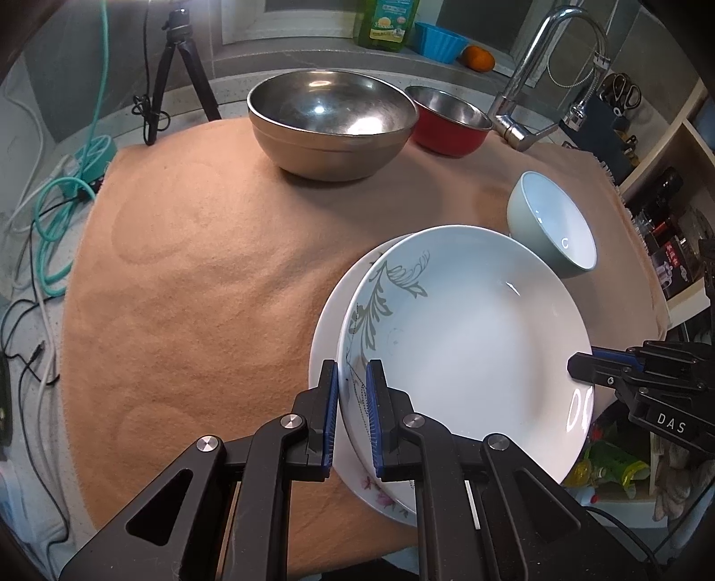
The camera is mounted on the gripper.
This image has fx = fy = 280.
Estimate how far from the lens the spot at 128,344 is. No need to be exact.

That's 15cm.

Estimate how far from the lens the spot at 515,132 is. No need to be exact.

That's 31cm.

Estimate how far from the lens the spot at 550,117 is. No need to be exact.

That's 47cm.

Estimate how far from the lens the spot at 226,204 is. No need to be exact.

That's 20cm.

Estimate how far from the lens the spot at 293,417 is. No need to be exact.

That's 8cm.

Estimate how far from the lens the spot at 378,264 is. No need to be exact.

That's 14cm.

